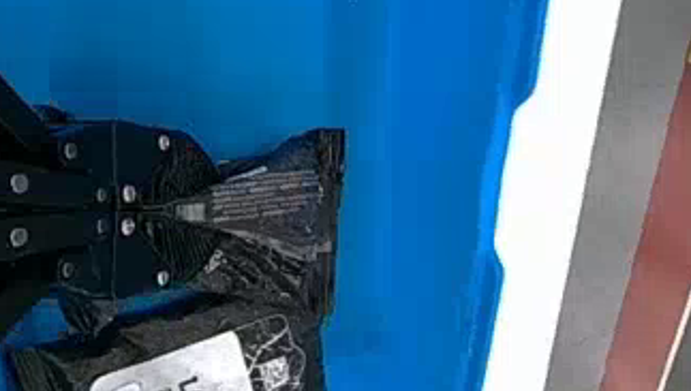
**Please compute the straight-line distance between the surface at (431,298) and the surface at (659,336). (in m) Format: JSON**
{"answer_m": 3.265}

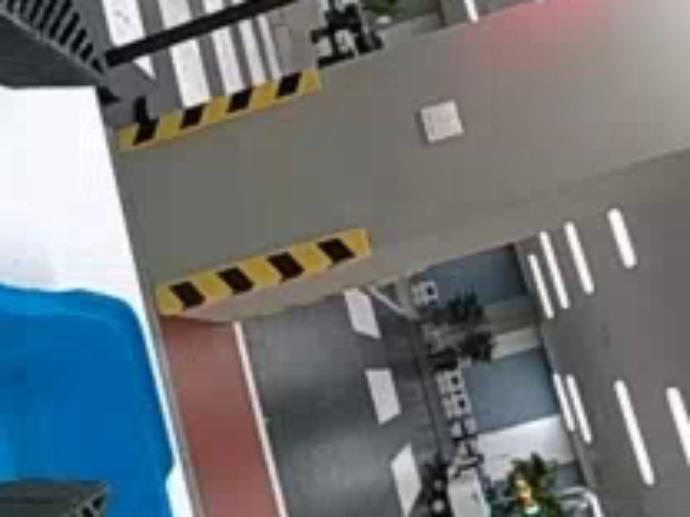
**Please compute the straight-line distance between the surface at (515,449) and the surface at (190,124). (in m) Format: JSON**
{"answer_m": 6.950}

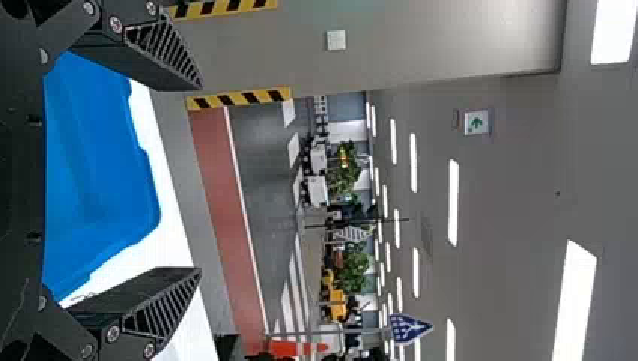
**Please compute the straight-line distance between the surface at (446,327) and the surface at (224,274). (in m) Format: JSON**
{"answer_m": 4.333}

